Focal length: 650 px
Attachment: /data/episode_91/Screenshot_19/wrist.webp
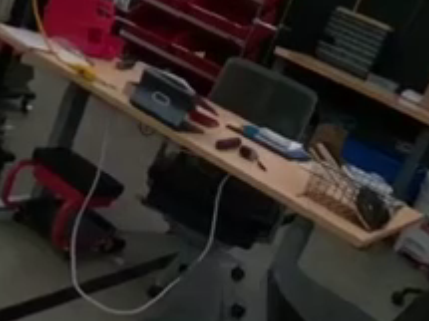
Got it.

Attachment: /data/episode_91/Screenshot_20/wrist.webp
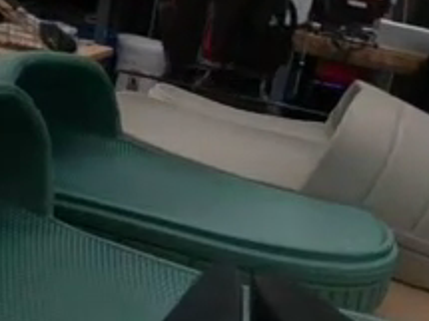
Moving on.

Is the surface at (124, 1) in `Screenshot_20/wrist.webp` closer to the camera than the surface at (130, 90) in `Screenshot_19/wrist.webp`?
No
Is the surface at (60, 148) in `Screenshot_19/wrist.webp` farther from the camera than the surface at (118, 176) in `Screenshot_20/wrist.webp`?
Yes
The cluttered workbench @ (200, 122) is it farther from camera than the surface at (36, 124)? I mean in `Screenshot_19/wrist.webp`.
No
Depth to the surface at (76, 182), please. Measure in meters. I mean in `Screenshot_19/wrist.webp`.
2.73
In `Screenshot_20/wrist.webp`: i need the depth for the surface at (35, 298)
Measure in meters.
0.16
